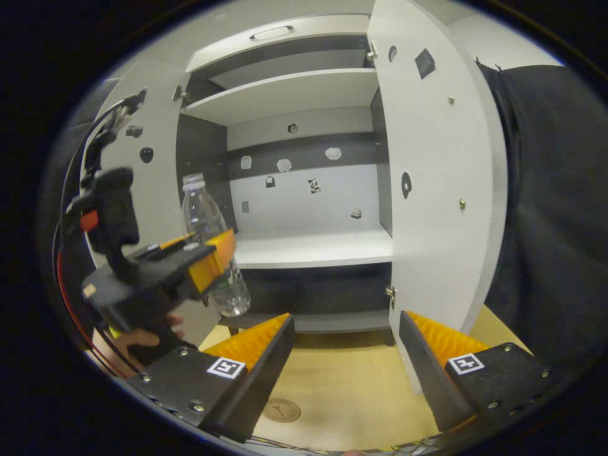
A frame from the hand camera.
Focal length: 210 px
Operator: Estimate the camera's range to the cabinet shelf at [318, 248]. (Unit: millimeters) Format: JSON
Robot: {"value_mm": 458}
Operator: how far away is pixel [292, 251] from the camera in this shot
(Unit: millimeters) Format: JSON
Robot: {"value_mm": 463}
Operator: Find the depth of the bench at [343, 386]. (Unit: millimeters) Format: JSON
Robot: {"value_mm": 343}
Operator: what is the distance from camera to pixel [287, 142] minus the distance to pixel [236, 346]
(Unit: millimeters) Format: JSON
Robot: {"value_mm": 536}
